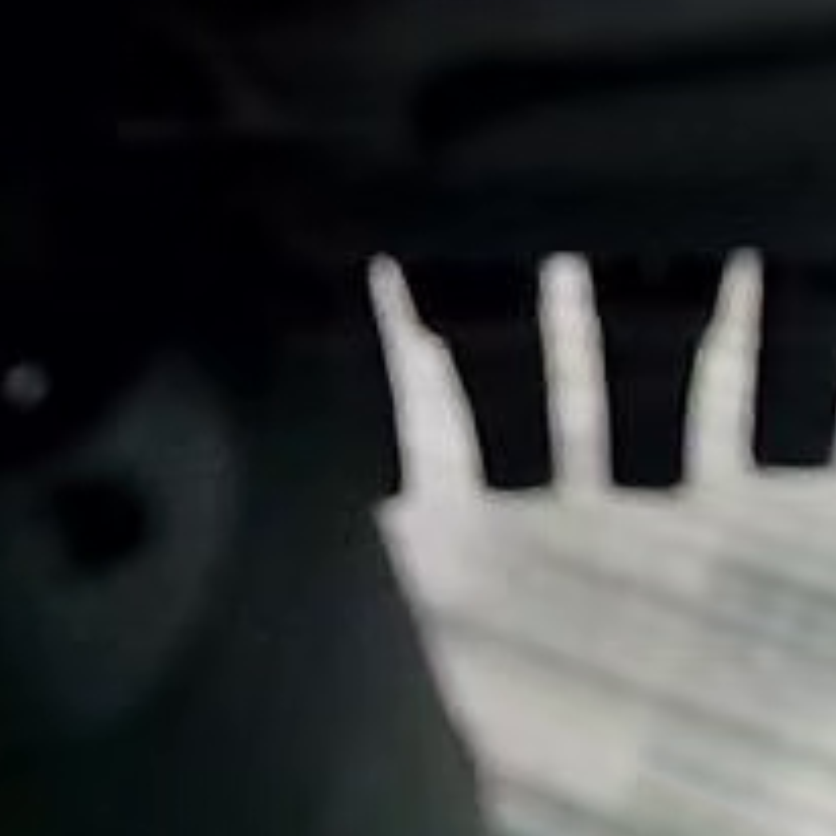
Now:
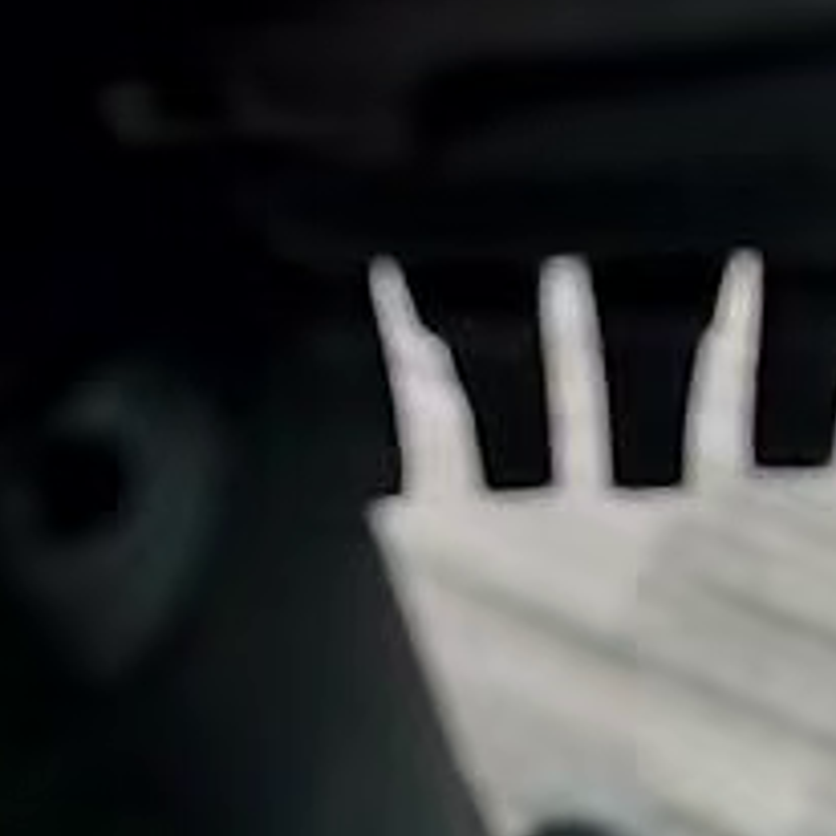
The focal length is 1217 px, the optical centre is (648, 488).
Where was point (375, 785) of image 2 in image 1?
on the gripper
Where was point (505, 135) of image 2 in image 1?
on the gripper
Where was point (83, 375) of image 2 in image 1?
on the gripper
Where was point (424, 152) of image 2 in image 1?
on the gripper
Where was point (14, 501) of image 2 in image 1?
on the gripper
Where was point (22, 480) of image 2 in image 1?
on the gripper
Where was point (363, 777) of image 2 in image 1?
on the gripper
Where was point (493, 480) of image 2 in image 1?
on the gripper
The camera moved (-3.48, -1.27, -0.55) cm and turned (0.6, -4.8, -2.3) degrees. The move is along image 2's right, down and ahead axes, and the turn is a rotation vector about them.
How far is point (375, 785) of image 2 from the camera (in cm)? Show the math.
Match in image 1: it moves with the camera, so can't triangulate
Depth ≈ 10.1 cm
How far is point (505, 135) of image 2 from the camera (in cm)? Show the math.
Match in image 1: it moves with the camera, so can't triangulate
Depth ≈ 6.3 cm
